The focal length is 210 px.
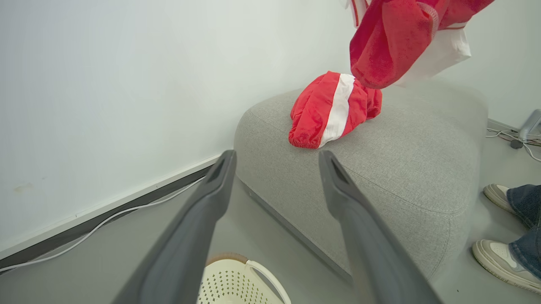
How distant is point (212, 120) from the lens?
64.2cm

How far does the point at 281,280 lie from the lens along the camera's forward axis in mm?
460

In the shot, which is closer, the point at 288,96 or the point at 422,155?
the point at 422,155

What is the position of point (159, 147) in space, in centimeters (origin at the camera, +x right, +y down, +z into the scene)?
(-29.8, 0.4, 55.6)

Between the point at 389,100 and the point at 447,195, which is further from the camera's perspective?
the point at 389,100

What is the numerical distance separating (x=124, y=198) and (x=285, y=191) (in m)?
0.430

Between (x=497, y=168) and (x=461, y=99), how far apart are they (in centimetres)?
54.5

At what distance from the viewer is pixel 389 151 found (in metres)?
0.368

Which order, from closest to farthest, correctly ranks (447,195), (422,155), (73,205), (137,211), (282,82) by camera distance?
1. (447,195)
2. (422,155)
3. (73,205)
4. (137,211)
5. (282,82)

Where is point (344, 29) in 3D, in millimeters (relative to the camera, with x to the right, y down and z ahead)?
(343, -534, 926)

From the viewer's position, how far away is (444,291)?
46.0 centimetres

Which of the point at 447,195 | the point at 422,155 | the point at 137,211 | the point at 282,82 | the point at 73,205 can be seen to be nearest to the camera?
the point at 447,195

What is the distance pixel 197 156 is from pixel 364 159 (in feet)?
1.649

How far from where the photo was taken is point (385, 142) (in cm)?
38.9

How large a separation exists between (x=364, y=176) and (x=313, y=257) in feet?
0.958

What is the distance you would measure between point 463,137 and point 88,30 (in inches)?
30.78

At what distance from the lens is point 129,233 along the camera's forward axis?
1.681 ft

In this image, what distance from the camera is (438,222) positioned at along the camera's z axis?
0.939 feet

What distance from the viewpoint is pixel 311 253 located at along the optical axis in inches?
20.61

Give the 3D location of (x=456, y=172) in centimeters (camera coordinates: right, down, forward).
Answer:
(32.5, 4.6, 34.3)

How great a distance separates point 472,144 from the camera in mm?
434

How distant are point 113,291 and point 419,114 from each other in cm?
78.5

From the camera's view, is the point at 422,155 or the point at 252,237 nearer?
the point at 422,155
